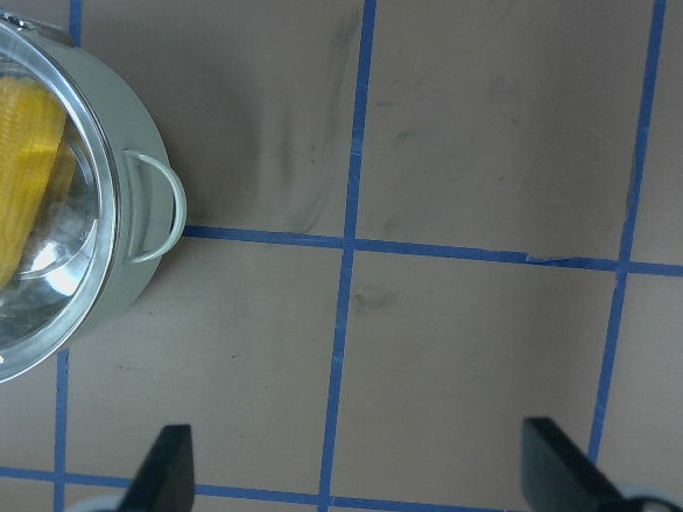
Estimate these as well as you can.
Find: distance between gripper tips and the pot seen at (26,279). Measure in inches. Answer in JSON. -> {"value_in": 13.0}
